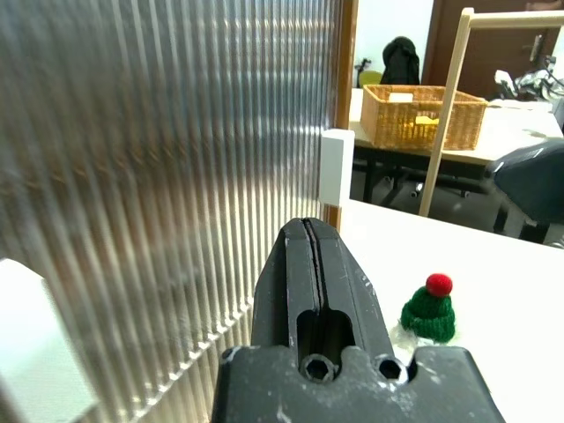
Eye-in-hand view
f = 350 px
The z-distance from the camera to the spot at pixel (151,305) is 17.6 cm.
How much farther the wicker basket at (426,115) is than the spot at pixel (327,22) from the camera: 66.3 cm.
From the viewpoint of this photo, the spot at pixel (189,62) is 16.3 cm away.
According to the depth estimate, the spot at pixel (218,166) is 19.4 cm from the camera.
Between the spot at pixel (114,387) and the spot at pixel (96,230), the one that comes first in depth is the spot at pixel (96,230).
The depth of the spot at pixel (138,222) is 15.9 cm.
